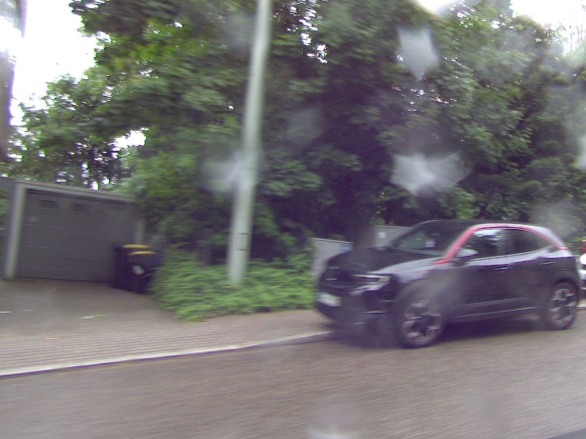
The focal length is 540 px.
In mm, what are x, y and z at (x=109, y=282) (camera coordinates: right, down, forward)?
(-4548, 1514, 13890)

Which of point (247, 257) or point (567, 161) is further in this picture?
point (567, 161)

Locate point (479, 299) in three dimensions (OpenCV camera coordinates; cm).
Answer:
(246, 101, 693)

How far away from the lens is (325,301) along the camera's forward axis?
688cm

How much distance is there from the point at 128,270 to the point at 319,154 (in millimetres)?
5946

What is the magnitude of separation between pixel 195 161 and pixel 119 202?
617 cm

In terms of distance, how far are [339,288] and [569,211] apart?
29.5 ft

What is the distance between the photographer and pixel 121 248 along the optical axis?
44.9 feet

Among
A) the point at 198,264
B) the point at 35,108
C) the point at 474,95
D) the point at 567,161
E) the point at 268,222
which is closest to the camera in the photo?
the point at 198,264

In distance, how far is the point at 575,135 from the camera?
41.7ft

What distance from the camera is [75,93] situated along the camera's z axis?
21.2 m

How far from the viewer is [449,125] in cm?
1151

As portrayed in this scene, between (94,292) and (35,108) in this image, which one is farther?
(35,108)

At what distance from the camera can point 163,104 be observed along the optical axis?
8.98 meters

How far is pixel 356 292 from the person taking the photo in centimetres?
661

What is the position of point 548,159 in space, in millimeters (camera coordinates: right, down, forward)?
(6049, -1371, 12291)

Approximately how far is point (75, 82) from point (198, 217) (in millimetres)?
14016

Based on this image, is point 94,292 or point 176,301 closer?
point 176,301

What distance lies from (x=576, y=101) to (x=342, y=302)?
37.7 feet

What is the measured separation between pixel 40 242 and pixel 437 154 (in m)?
9.82

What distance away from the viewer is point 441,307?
658 centimetres

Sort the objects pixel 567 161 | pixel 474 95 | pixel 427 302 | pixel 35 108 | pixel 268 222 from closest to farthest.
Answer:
1. pixel 427 302
2. pixel 268 222
3. pixel 474 95
4. pixel 567 161
5. pixel 35 108

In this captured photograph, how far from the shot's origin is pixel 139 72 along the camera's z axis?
8488 millimetres
